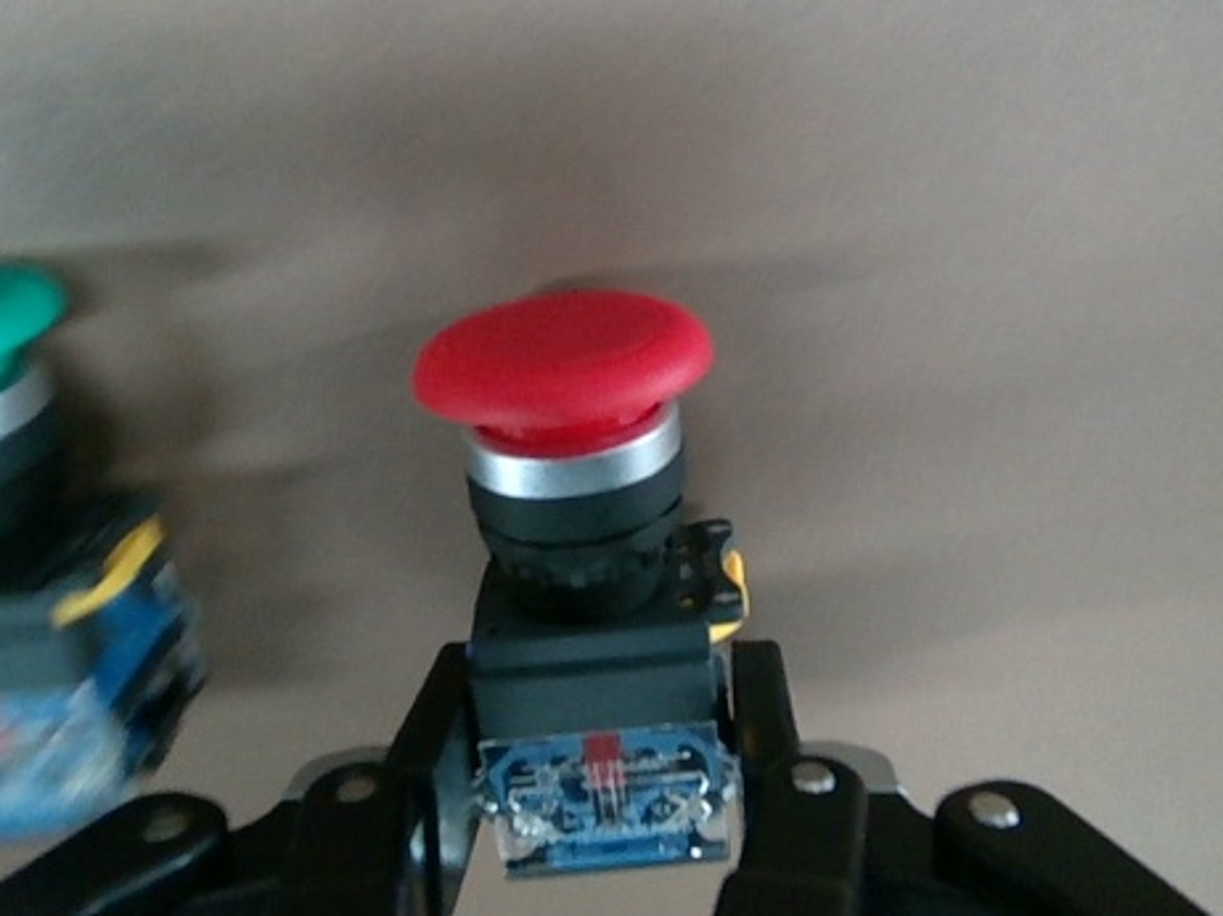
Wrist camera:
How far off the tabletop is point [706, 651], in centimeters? 3.2 centimeters
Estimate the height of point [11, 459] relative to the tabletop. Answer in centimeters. 2.1 centimeters
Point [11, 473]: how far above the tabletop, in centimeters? 2.1 centimeters
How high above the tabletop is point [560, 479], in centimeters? 3.1 centimeters
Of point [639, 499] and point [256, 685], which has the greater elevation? point [639, 499]
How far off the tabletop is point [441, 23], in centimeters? 0.0 centimeters
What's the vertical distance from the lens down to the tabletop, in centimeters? 14.8 centimeters
